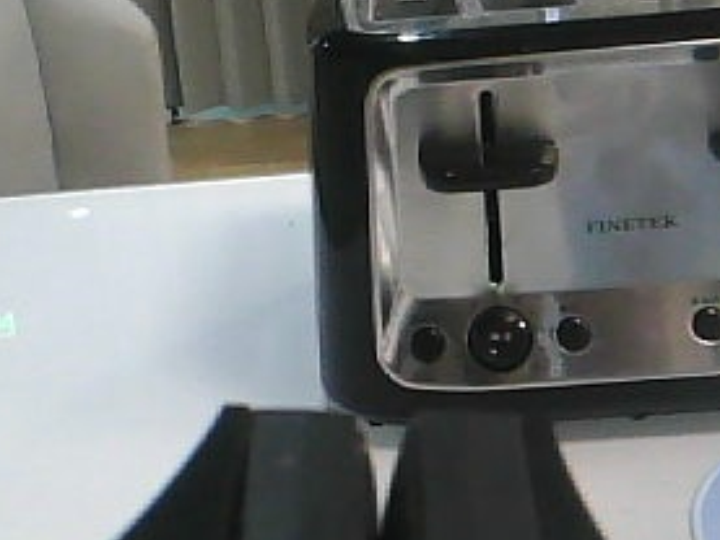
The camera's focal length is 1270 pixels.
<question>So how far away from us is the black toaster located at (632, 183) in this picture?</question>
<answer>50.4 centimeters</answer>
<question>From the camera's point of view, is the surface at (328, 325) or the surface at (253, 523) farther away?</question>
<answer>The surface at (328, 325)</answer>
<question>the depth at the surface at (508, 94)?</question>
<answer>49.1 centimeters</answer>
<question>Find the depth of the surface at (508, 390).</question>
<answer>52.3 centimeters</answer>
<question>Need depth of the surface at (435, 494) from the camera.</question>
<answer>10.3 centimeters</answer>
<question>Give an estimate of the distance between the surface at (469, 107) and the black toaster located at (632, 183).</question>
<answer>7.3 centimeters</answer>
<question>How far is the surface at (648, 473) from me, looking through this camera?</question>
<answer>50.7 centimeters</answer>
